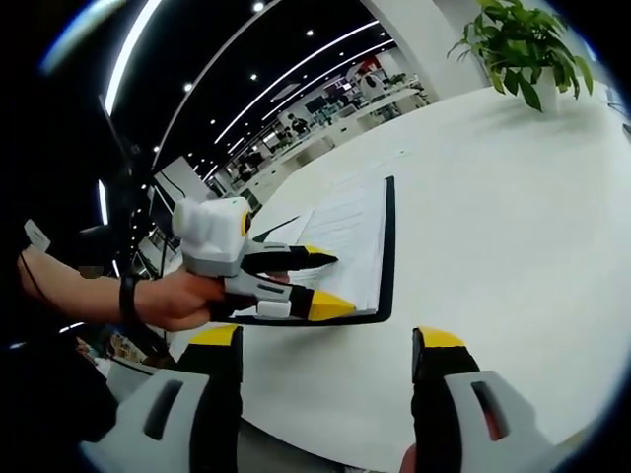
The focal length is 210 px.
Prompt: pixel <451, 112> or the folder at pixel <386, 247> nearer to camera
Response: folder at pixel <386, 247>

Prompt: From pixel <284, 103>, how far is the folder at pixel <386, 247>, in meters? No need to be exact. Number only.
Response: 6.36

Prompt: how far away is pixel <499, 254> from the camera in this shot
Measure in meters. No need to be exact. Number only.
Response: 0.15

